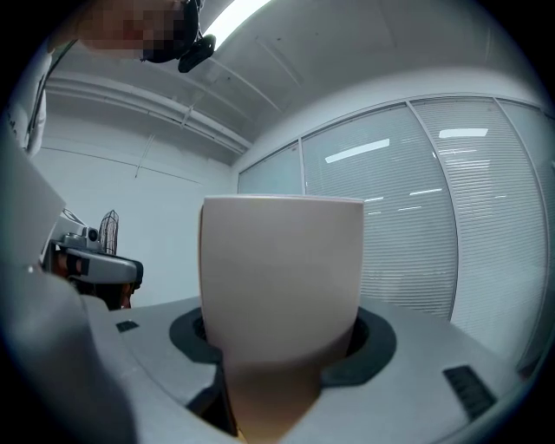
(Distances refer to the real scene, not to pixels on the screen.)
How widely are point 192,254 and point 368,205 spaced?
1.98 metres

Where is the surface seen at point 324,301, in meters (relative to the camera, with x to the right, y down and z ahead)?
(0.024, 0.042, 0.061)

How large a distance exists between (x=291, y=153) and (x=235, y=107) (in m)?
1.40

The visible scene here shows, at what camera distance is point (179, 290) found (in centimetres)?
130.4

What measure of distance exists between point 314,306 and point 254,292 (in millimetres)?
32

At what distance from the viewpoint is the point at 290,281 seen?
2.38 inches

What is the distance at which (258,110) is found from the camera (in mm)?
1966

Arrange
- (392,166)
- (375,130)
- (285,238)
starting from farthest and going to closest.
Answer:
(375,130) > (392,166) > (285,238)

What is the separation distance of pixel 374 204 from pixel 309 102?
1.48 metres

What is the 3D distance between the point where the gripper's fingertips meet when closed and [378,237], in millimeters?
944

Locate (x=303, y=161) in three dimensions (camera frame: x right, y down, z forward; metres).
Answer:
(0.244, -0.608, 1.232)

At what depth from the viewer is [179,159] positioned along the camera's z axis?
152.5 cm

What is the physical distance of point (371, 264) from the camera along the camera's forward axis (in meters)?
0.76

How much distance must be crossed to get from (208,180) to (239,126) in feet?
4.34

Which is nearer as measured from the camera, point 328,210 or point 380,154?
point 328,210

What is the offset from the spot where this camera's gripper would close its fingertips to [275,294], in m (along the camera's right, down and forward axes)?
(0.005, -0.017, -0.046)

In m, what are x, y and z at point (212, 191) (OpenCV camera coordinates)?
(-1.028, -0.481, 1.867)

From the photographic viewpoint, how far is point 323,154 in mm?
1105

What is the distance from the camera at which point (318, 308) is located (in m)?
0.06

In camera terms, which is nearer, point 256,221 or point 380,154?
point 256,221

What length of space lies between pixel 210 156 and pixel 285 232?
2.45m

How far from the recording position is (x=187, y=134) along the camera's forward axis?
1629 mm

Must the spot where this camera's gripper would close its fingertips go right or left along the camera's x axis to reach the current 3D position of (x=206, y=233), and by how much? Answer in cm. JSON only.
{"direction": "left", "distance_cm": 2.8}

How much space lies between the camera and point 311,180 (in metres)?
1.16

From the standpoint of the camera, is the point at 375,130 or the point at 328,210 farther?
the point at 375,130

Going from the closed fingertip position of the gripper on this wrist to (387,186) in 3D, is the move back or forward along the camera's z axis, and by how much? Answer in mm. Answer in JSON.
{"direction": "forward", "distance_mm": 639}

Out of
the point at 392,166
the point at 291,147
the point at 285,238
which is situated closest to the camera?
the point at 285,238
